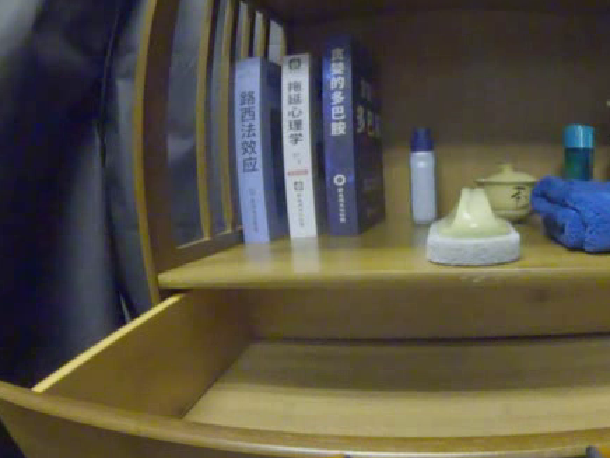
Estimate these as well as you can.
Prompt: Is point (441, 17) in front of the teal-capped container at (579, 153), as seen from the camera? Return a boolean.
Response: False

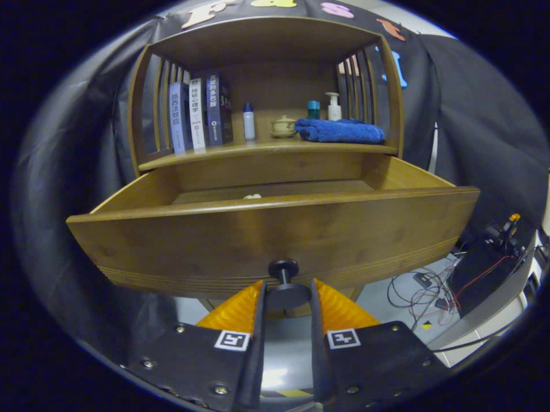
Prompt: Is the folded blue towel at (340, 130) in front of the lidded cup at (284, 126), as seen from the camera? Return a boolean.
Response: True

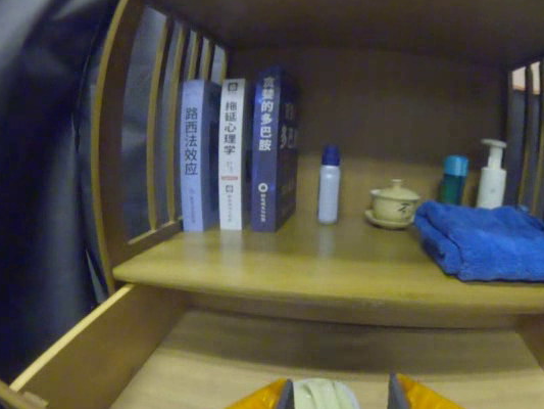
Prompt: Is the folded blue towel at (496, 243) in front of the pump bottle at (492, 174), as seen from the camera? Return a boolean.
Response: True

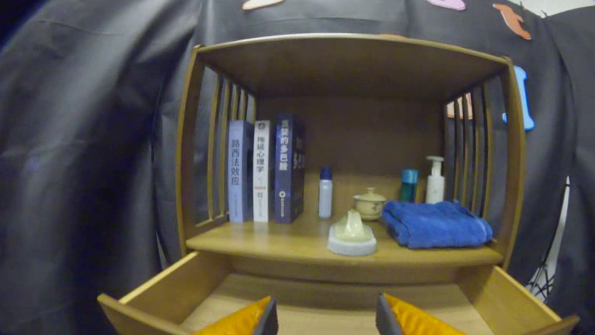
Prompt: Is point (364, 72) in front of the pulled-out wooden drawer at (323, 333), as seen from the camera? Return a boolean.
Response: False

